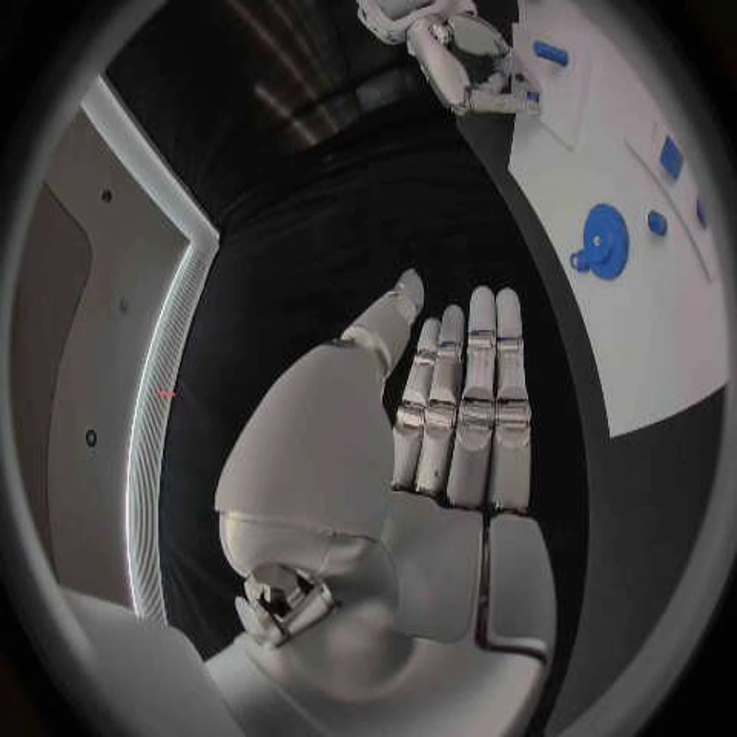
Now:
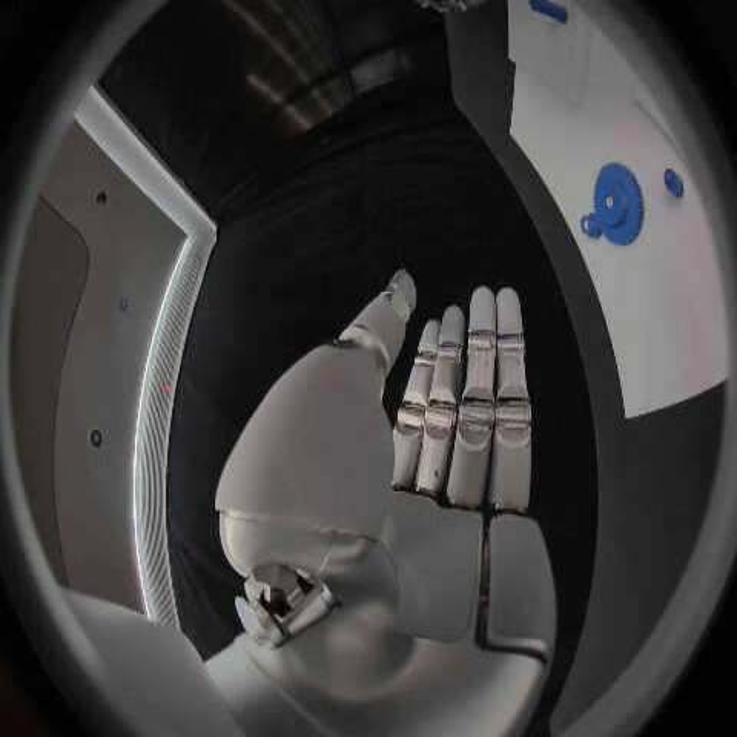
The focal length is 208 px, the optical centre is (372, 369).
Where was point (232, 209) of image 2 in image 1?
[236, 219]
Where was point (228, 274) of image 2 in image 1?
[229, 282]
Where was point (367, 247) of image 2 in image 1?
[368, 266]
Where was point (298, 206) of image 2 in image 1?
[301, 220]
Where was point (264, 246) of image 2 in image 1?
[267, 258]
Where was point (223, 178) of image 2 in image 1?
[228, 187]
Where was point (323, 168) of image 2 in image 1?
[326, 184]
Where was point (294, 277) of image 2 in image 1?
[295, 290]
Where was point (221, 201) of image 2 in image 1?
[225, 210]
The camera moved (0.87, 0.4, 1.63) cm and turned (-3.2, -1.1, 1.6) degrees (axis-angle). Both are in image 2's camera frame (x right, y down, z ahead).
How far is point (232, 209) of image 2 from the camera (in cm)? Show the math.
Match in image 1: (236, 219)
Lens distortion: too large to triangulate
Depth by eye: about 117.2 cm
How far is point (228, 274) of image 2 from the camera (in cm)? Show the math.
Match in image 1: (229, 282)
Lens distortion: too large to triangulate
Depth by eye: about 102.7 cm
